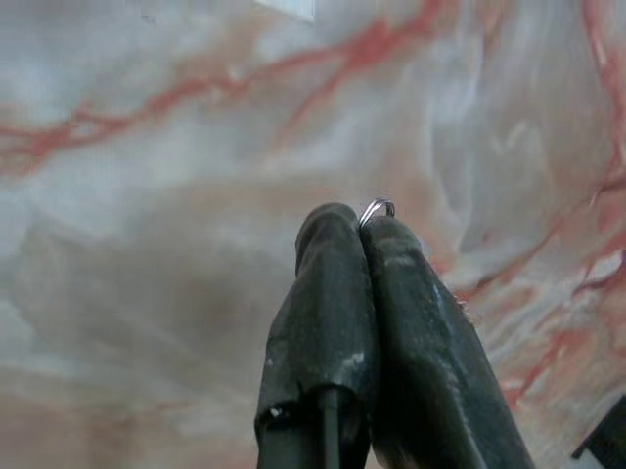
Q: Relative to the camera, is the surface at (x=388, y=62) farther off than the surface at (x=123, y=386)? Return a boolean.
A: false
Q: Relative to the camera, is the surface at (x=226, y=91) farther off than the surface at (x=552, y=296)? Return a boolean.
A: false
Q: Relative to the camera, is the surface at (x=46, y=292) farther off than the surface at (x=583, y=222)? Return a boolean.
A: false
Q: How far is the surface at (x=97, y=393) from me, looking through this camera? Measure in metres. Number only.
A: 0.171
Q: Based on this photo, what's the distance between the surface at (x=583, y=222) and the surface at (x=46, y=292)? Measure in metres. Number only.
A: 0.272
